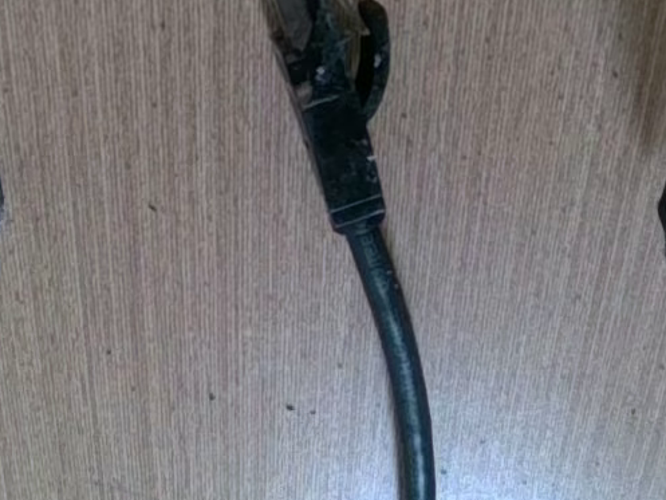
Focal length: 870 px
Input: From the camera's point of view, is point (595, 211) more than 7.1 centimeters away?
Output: yes
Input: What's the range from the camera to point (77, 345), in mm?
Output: 139 millimeters
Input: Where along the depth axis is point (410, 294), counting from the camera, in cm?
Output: 14.1 centimeters
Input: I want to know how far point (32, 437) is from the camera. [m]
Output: 0.148 meters
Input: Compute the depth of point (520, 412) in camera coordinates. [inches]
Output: 6.1 inches
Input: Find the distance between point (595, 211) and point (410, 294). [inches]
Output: 1.2 inches
